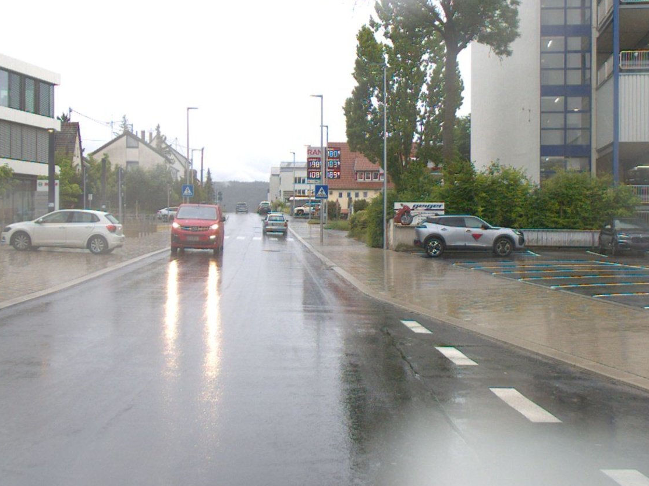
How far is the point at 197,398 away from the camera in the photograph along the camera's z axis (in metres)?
7.95

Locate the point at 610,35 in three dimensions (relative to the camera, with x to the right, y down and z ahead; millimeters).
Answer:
(15400, -10673, 50069)

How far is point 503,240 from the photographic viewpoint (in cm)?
3568

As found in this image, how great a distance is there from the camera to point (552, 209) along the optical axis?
4114 centimetres

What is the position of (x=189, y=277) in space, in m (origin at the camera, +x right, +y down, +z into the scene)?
(-5.19, 1.26, 36.32)

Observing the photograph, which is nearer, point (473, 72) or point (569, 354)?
point (569, 354)

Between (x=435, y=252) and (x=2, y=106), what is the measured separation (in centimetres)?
5516

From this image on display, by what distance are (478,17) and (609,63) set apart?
8.60 metres

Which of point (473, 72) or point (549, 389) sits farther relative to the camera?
point (473, 72)

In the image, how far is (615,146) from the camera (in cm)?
4375

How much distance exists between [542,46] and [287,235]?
78.2ft

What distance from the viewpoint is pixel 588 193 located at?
134ft

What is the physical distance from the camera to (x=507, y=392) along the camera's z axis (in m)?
8.63

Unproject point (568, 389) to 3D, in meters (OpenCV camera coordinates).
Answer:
(2.26, 1.30, 8.69)

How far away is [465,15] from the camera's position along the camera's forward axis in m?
40.4

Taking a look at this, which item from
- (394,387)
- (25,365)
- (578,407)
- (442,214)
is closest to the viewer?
(578,407)

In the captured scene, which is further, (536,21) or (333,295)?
(333,295)

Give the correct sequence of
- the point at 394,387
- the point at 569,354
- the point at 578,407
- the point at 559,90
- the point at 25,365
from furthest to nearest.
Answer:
1. the point at 559,90
2. the point at 569,354
3. the point at 25,365
4. the point at 394,387
5. the point at 578,407

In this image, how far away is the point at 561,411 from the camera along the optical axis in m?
7.64

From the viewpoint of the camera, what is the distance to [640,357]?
10.6 meters

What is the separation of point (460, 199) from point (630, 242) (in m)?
8.64

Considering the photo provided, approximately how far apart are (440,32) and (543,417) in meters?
39.4

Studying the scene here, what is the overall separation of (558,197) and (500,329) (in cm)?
2854
